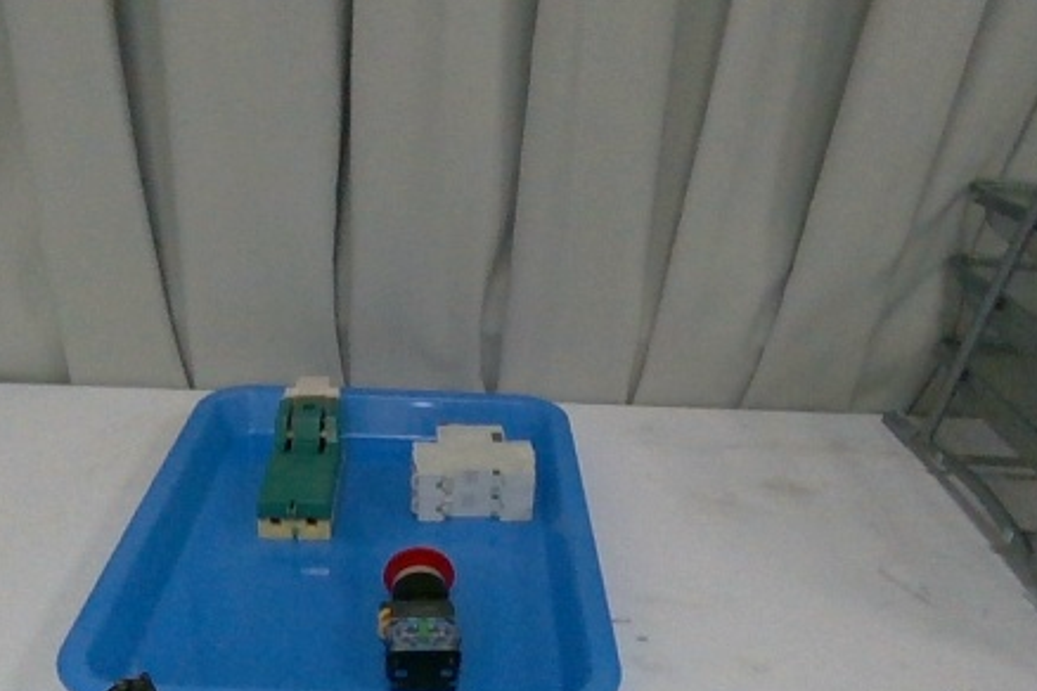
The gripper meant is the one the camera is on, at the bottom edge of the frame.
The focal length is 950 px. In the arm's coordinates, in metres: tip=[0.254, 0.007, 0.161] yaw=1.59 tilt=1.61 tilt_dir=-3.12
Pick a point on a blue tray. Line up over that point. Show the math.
Blue tray: pixel (235, 621)
Going straight down, the gripper lands: below the picture
Offset right in the picture ≈ -0.113 m
Offset up in the picture ≈ 0.335 m
Picture right, in the arm's axes = (cos(yaw), sin(yaw)) = (cos(1.59), sin(1.59)) = (-0.019, 1.000)
Picture up, in the arm's axes = (-sin(yaw), cos(yaw)) = (-1.000, -0.019)
Move = offset right * picture right + offset up * picture up = -0.113 * (-0.019, 1.000) + 0.335 * (-1.000, -0.019) = (-0.333, -0.119) m
New position = tip + move = (0.254, 0.007) + (-0.333, -0.119) = (-0.079, -0.112) m
Distance to move = sqrt((-0.333)^2 + (-0.119)^2) = 0.354 m
Lined up to begin with (within 0.02 m)? 0.354 >= 0.02, so no
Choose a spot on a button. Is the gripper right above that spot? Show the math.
Button: pixel (417, 621)
Going straight down, the gripper lands: below the picture
Offset right in the picture ≈ -0.014 m
Offset up in the picture ≈ 0.299 m
Picture right, in the arm's axes = (cos(yaw), sin(yaw)) = (cos(1.59), sin(1.59)) = (-0.019, 1.000)
Picture up, in the arm's axes = (-sin(yaw), cos(yaw)) = (-1.000, -0.019)
Move = offset right * picture right + offset up * picture up = -0.014 * (-0.019, 1.000) + 0.299 * (-1.000, -0.019) = (-0.299, -0.020) m
New position = tip + move = (0.254, 0.007) + (-0.299, -0.020) = (-0.045, -0.013) m
Distance to move = sqrt((-0.299)^2 + (-0.020)^2) = 0.300 m
Lined up (within 0.02 m)? 0.300 >= 0.02, so no
